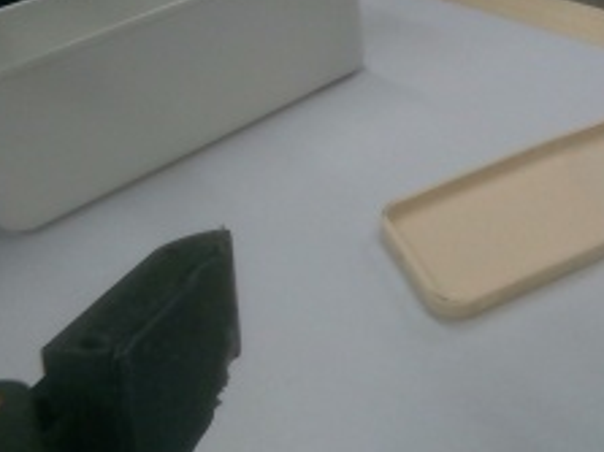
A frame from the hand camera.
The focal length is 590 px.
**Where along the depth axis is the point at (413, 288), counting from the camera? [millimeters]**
~277 mm

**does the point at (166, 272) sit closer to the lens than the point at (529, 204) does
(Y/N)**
Y

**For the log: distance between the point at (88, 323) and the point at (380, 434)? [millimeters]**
~179 mm

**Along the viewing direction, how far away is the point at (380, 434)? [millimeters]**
~227 mm

